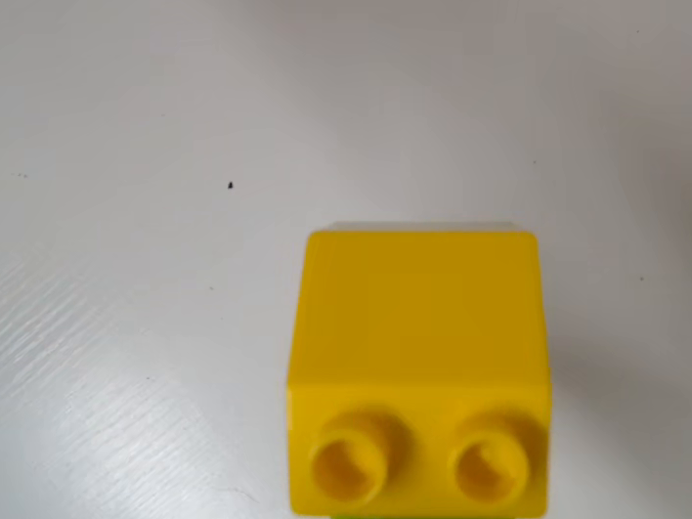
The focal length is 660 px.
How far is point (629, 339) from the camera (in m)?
0.278
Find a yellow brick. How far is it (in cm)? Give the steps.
Position in the image: (422, 350)
Endpoints: (288, 373), (548, 373)
Apparent size = 548 − 288 = 260 px
Actual size ≈ 3.4 cm
Distance from the camera = focal length × actual size / apparent size = 660 × 3.4 / 260 = 8.6 cm
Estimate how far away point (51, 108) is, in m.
0.290
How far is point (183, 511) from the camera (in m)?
0.277
